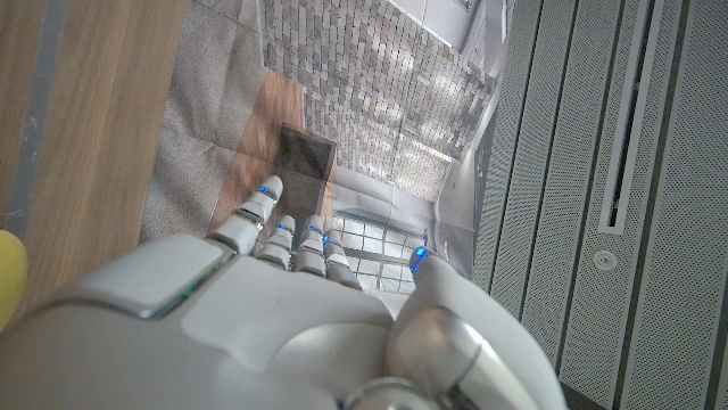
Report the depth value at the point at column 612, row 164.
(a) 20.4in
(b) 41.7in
(b) 41.7in
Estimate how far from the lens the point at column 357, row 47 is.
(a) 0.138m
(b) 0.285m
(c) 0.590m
(c) 0.590m
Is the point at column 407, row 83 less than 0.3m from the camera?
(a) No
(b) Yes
(a) No
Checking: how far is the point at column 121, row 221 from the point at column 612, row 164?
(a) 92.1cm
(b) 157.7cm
(b) 157.7cm
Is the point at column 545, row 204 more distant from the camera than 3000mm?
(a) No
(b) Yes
(a) No
